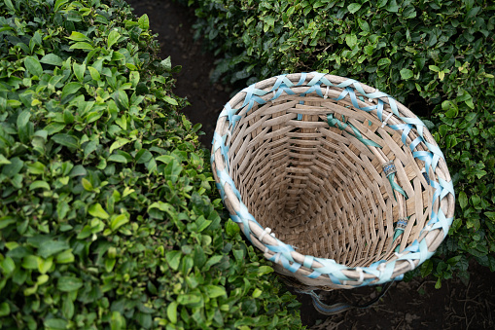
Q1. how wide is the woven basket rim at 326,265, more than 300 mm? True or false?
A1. true

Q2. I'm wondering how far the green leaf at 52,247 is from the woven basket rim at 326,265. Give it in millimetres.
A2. Roughly 426 mm in a straight line.

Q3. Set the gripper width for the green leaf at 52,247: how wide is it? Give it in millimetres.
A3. Approximately 20 mm.

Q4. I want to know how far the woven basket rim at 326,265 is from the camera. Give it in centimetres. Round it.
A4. Maybe 91 cm.

